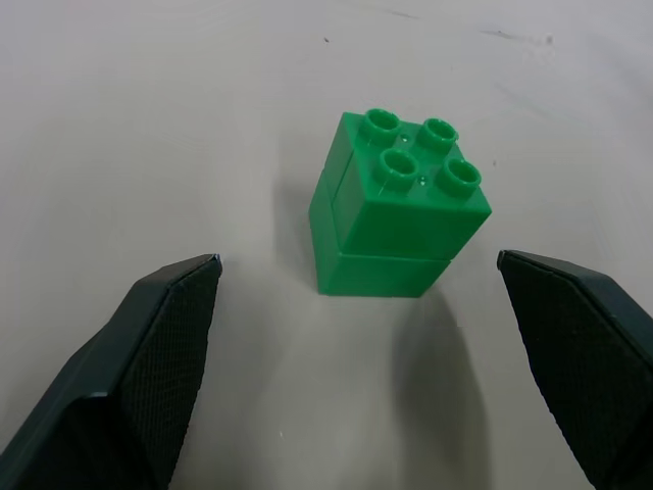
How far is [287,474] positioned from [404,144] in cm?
8.1

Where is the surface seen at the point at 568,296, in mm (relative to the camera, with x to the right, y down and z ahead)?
(44, 9, 72)

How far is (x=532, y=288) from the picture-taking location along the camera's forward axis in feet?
0.282

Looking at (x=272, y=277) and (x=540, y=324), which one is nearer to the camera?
(x=540, y=324)

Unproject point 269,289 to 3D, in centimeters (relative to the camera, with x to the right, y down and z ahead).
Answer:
(-1.6, 1.2, 11.4)

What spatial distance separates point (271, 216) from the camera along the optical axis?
0.131 m

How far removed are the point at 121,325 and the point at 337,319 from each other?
2.44 inches

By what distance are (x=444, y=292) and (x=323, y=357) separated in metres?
0.047

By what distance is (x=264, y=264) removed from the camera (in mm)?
119

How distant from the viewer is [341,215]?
0.101 metres

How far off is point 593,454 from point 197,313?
0.075 meters

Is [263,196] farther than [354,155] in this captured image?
Yes

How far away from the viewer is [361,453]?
9.2 centimetres

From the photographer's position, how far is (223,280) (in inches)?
4.41

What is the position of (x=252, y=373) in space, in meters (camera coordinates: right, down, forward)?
(-0.018, 0.031, 0.098)

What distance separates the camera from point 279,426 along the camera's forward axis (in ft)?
0.301

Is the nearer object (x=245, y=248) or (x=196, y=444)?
(x=196, y=444)

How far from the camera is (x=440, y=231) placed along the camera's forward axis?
0.099m

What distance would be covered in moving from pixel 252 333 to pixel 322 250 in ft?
0.099

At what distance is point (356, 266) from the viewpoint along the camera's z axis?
106mm

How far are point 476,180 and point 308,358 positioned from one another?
6.1cm
